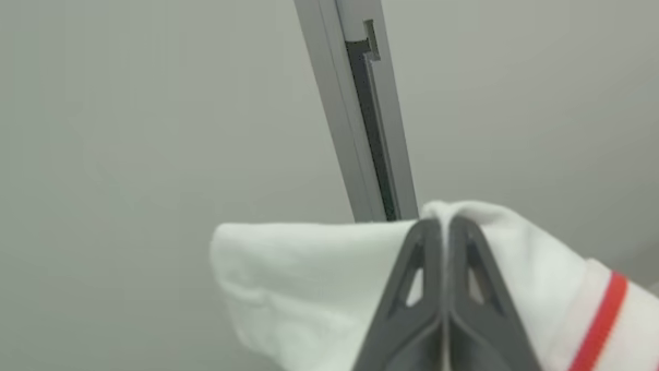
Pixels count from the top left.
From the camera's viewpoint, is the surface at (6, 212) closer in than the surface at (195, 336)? yep
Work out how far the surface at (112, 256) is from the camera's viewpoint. 48.7 cm
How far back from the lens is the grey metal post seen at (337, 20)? 44.1 cm
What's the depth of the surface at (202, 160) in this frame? 46.5 cm
